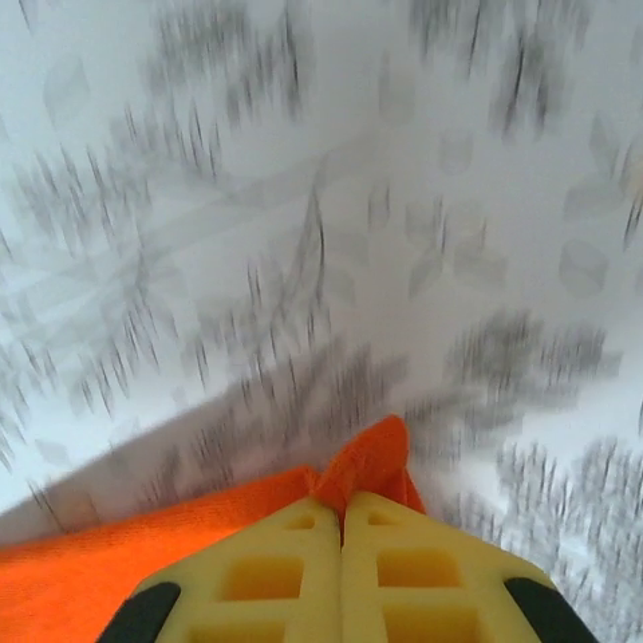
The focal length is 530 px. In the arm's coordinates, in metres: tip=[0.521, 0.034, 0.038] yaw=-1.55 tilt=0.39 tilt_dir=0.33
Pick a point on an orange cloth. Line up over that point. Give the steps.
Orange cloth: pixel (54, 590)
Going straight down, the gripper lands at: (349, 481)
Error right in the image: about -0.069 m
Error up in the image: about -0.028 m
Image right, in the arm's axes = (cos(yaw), sin(yaw)) = (cos(-1.55), sin(-1.55)) = (0.021, -1.000)
Image up, in the arm's axes = (-sin(yaw), cos(yaw)) = (1.000, 0.021)
Move = error right * image right + error up * image up = -0.069 * (0.021, -1.000) + (-0.028) * (1.000, 0.021) = (-0.029, 0.068) m
Goal = tip + move = (0.521, 0.034) + (-0.029, 0.068) = (0.492, 0.102) m
Length of the move = sqrt((-0.029)^2 + 0.068^2) = 0.074 m
Lined up before the move (within 0.02 m)? 0.074 >= 0.02, so no
